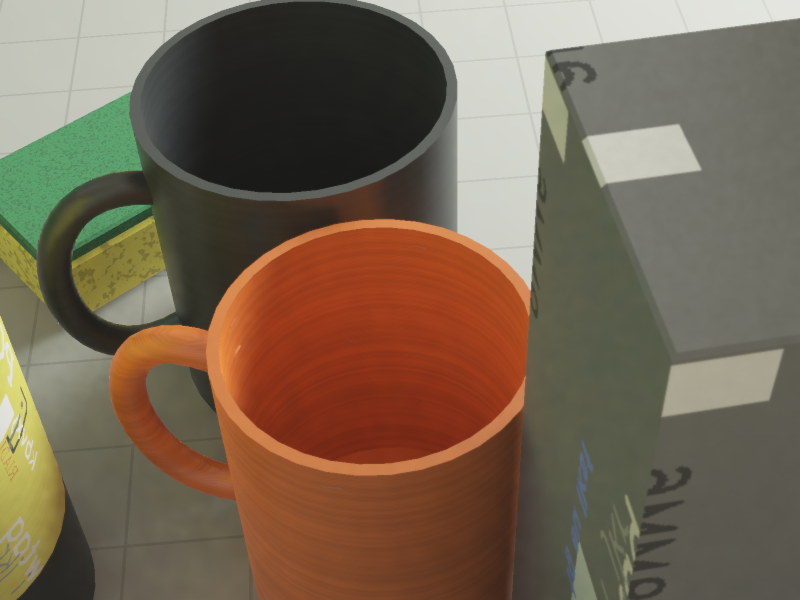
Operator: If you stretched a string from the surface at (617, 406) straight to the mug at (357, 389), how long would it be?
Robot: 18.0 centimetres
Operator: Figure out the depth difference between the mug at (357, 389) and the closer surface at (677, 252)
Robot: 19.4 centimetres
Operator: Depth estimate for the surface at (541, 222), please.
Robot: 24.2 centimetres
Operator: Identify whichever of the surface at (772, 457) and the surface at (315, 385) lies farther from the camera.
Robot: the surface at (315, 385)
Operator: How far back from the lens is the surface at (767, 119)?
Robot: 20.3 centimetres
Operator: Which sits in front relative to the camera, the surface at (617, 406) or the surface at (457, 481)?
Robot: the surface at (617, 406)
